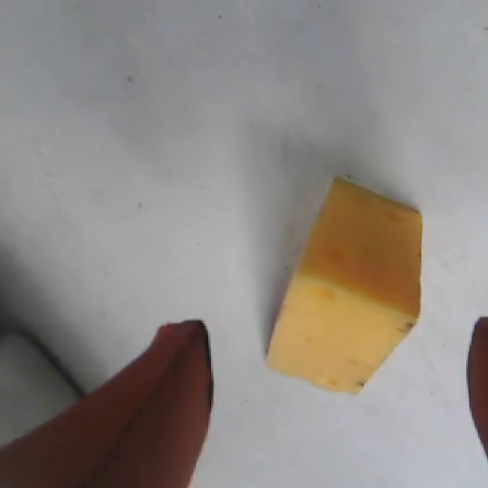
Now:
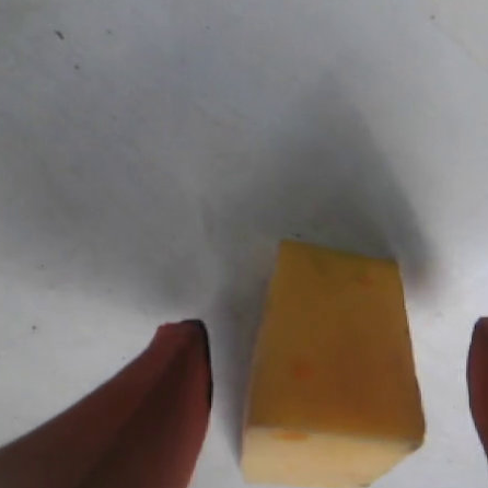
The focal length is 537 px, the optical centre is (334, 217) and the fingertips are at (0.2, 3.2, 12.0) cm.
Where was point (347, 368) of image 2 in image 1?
[371, 263]
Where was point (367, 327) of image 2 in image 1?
[390, 244]
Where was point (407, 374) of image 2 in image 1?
[414, 278]
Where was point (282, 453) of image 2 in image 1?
[311, 315]
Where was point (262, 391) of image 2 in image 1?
[307, 259]
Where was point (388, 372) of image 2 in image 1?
[401, 273]
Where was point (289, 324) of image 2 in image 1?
[333, 228]
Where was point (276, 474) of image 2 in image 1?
[298, 349]
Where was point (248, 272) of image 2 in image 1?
[306, 198]
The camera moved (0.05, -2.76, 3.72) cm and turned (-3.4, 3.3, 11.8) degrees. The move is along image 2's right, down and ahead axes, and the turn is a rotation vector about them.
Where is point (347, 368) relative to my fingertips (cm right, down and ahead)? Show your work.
Same point in image 1: (371, 263)
Lens distortion: small
With the camera's turn undone = (371, 263) rotated by (3.4, -3.3, -11.8) degrees = (345, 226)
Parallax in y = 226 - 368 = -142 px
Pixels from centre = 226 - 217 = 9 px
Depth = (focal length · move down - pixels from centre · move ahead) / parallax = (537 · (-2.76) - 9 · 3.72) / (-142) = (-1482.12 - 33.48) / (-142) = -1515.6 / (-142) = 10.7 cm
Right of the camera = (x - centre x) · depth / focal length = (347 - 334) · 10.7 / 537 = 0.3 cm
Down from the camera = (y - centre y) · depth / focal length = (368 - 217) · 10.7 / 537 = 3.0 cm
Offset = (right, down, depth) - fingertips = (0.3, 3.0, 10.7) - (0.2, 3.2, 12.0) = (0.1, -0.2, -1.3) cm
Between the fingers? yes
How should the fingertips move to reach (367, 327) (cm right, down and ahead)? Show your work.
Same point in image 1: (390, 244)
Lens distortion: small
With the camera's turn undone = (390, 244) rotated by (3.4, -3.3, -11.8) degrees = (360, 203)
Parallax in y = 203 - 327 = -124 px
Pixels from centre = 203 - 217 = -14 px
Depth = (focal length · move down - pixels from centre · move ahead) / parallax = (537 · (-2.76) - (-14) · 3.72) / (-124) = (-1482.12 - (-52.08)) / (-124) = -1430.04 / (-124) = 11.5 cm
Right of the camera = (x - centre x) · depth / focal length = (367 - 334) · 11.5 / 537 = 0.7 cm
Down from the camera = (y - centre y) · depth / focal length = (327 - 217) · 11.5 / 537 = 2.4 cm
Offset = (right, down, depth) - fingertips = (0.7, 2.4, 11.5) - (0.2, 3.2, 12.0) = (0.5, -0.8, -0.5) cm
Between the fingers? yes
